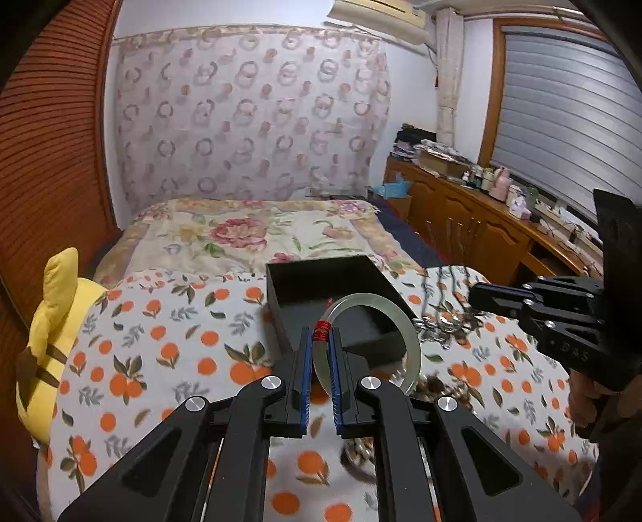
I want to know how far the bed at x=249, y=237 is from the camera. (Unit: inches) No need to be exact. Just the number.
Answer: 40
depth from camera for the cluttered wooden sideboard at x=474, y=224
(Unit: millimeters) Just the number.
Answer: 1325
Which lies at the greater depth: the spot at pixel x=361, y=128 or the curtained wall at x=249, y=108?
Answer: spot at pixel x=361, y=128
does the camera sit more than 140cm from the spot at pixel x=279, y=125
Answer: Yes
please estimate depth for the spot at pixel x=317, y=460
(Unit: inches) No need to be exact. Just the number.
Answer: 6
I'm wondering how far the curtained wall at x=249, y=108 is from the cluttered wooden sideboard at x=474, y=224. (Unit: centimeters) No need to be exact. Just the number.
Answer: 182
